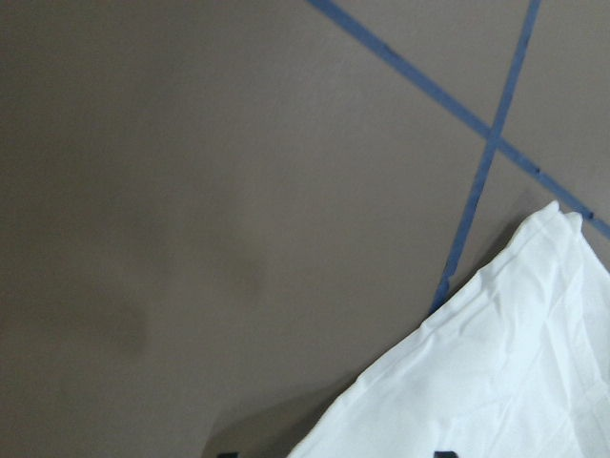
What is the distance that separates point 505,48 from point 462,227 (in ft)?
0.388

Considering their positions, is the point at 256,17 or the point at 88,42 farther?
the point at 256,17

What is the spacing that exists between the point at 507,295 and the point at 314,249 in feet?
0.465

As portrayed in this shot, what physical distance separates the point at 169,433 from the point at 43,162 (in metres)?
0.128

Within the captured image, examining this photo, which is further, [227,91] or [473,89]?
[473,89]

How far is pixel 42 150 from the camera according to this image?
0.573 feet

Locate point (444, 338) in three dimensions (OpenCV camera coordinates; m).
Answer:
(0.083, 0.064, 0.265)

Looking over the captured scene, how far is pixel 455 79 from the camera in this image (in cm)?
26.7

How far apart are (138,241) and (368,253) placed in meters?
0.119

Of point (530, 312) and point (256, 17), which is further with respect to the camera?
point (530, 312)

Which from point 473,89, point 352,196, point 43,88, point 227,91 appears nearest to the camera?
point 43,88

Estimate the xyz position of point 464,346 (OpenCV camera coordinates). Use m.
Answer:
(0.096, 0.070, 0.268)

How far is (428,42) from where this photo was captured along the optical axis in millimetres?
255

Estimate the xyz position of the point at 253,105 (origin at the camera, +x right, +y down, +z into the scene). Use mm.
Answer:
(-25, -61, 213)

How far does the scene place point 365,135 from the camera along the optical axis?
24.0 centimetres

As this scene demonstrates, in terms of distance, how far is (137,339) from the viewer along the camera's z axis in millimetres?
192

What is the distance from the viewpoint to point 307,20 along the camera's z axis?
0.731 feet

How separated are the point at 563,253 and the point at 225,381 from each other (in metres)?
0.247

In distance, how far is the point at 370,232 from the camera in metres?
0.243

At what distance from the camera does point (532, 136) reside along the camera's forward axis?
297mm

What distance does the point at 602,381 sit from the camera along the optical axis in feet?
1.088

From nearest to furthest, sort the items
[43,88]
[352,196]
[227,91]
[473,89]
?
[43,88] < [227,91] < [352,196] < [473,89]

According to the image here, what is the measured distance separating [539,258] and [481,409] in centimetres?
10.7
